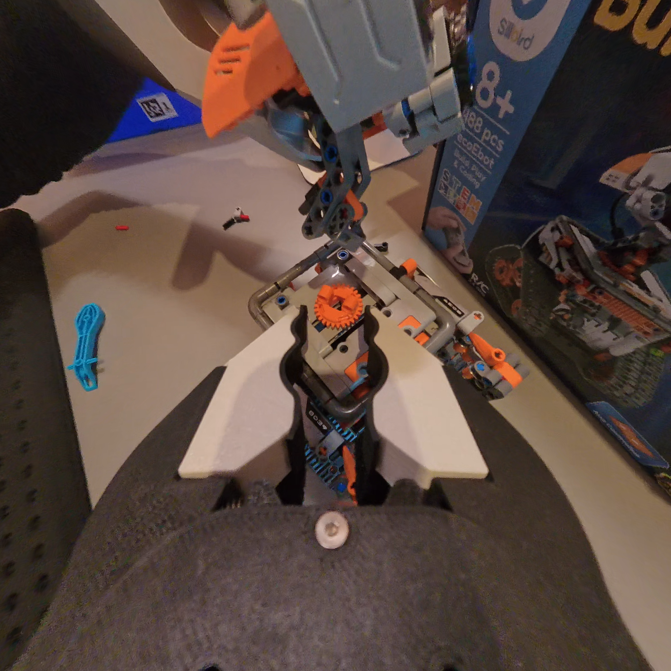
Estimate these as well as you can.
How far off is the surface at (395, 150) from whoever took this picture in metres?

Roughly 0.363 meters

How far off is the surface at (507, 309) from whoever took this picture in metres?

Roughly 0.255 meters

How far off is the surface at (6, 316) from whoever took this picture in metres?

Roughly 0.299 meters

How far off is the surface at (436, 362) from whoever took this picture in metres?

Roughly 0.095 meters

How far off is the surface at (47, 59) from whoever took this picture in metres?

Roughly 0.203 meters

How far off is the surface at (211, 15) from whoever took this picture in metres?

Roughly 0.108 meters

